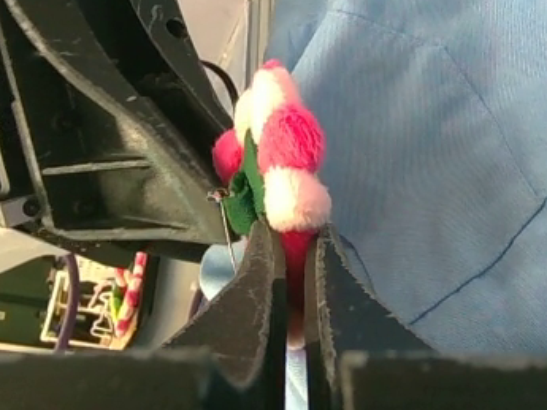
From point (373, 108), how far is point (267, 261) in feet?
0.34

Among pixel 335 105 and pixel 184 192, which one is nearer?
pixel 184 192

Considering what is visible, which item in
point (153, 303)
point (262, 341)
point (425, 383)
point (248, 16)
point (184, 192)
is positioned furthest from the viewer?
point (153, 303)

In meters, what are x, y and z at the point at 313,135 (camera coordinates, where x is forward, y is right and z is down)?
(0.140, 0.009, -0.016)

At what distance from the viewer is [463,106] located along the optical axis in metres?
0.18

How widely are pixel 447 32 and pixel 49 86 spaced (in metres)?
0.13

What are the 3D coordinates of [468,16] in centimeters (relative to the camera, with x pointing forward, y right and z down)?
(18.5, 6.1, -5.9)

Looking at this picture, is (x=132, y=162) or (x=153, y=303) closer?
(x=132, y=162)

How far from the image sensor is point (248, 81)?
1.783ft

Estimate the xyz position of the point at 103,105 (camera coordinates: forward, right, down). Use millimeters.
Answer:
(186, -50, -30)

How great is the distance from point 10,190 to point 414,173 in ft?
0.46

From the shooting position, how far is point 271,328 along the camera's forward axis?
0.09 metres

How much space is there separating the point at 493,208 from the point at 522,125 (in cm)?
2.4

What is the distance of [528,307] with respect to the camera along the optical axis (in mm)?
144

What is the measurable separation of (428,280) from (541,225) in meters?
0.04

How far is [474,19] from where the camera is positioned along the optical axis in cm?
18.3

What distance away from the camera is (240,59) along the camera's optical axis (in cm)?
61.1

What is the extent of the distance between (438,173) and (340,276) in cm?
9.2

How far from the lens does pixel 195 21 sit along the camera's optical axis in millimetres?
672

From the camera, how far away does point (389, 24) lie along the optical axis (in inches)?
7.96

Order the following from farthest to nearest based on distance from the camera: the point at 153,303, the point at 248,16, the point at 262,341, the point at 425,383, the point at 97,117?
1. the point at 153,303
2. the point at 248,16
3. the point at 97,117
4. the point at 262,341
5. the point at 425,383

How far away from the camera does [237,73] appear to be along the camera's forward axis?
61.1 centimetres

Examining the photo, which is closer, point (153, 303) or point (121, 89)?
point (121, 89)
